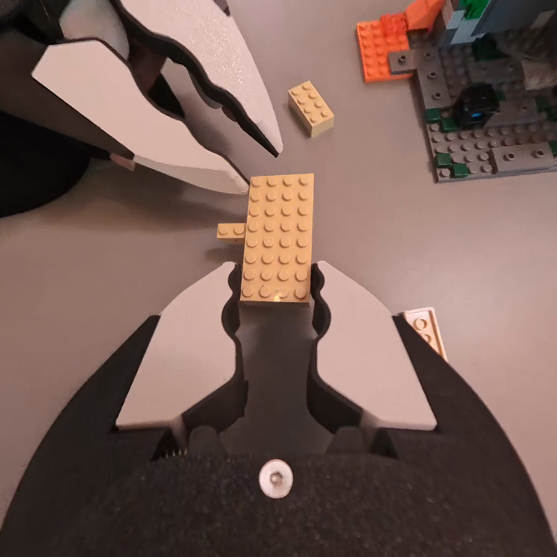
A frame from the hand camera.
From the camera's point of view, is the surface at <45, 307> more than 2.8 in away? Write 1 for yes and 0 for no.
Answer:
1
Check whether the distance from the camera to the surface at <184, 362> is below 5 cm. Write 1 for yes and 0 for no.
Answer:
0
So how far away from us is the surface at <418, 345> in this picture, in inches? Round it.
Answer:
3
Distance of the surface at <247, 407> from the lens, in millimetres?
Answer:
148
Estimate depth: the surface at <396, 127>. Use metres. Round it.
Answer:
0.18
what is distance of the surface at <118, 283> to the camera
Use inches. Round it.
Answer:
7
